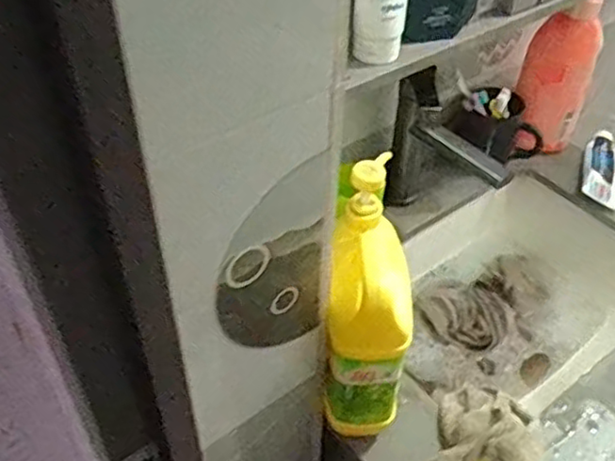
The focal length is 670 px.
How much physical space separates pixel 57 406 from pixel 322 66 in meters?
0.61

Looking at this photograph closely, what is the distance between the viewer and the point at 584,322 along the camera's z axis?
2.982 feet

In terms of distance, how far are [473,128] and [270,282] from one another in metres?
0.57

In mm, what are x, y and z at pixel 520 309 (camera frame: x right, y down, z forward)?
(292, 108, 916)

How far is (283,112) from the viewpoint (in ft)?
1.30

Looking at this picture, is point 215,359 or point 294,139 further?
point 215,359

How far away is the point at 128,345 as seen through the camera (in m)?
0.41

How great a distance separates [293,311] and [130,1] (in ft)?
1.01

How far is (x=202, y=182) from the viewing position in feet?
1.24

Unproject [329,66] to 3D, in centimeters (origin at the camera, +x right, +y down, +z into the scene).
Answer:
(1.3, -10.0, 40.8)

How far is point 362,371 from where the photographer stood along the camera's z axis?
0.57 meters

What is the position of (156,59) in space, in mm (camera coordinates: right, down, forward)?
(-66, -75, 292)

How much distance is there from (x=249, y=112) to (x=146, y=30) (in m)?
0.10

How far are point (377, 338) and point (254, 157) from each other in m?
0.21

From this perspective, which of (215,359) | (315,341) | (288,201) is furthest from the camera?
(315,341)

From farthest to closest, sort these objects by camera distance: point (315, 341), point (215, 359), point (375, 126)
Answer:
point (375, 126) → point (315, 341) → point (215, 359)

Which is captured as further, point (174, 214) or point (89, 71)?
point (174, 214)

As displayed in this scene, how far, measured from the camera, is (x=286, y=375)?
0.57 meters

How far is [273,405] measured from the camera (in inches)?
23.62

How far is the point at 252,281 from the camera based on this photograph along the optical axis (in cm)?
46.7

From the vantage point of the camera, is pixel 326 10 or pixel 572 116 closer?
pixel 326 10

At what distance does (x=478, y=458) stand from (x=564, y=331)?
344 mm

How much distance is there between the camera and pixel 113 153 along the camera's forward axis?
29.9 cm
